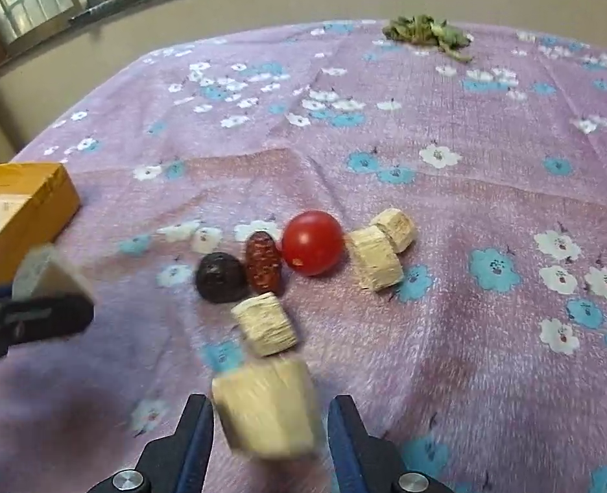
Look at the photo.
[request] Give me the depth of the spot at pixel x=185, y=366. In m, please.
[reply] It's roughly 0.164m from the lens.
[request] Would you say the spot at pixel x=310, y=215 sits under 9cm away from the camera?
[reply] No.
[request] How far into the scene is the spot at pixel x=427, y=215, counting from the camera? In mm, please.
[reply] The camera is 208mm from the spot at pixel x=427, y=215.
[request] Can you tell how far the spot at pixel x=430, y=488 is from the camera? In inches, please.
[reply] It's 2.7in away.
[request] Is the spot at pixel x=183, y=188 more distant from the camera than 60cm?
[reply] No.
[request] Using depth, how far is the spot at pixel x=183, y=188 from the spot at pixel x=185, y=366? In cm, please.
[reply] Approximately 14.6cm.
